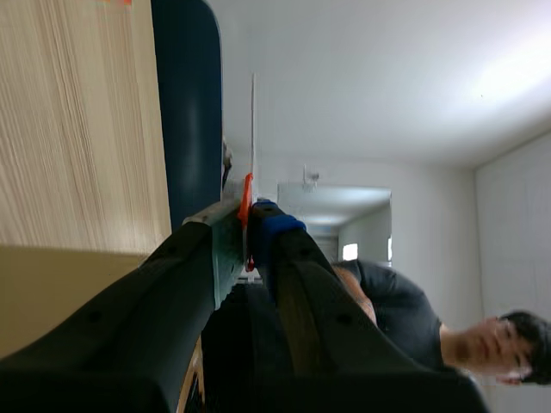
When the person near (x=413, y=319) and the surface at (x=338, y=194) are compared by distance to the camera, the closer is the person near (x=413, y=319).
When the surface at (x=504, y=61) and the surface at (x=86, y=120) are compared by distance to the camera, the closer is the surface at (x=86, y=120).
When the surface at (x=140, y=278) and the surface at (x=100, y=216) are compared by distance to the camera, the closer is the surface at (x=140, y=278).
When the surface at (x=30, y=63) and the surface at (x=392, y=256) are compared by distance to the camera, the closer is the surface at (x=30, y=63).
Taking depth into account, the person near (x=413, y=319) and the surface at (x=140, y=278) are 99 centimeters apart.
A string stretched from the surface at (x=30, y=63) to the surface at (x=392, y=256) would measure 272 centimeters.
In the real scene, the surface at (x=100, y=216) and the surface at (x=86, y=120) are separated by 10 centimeters, point to point.
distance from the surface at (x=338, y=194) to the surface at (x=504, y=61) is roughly 156 centimeters
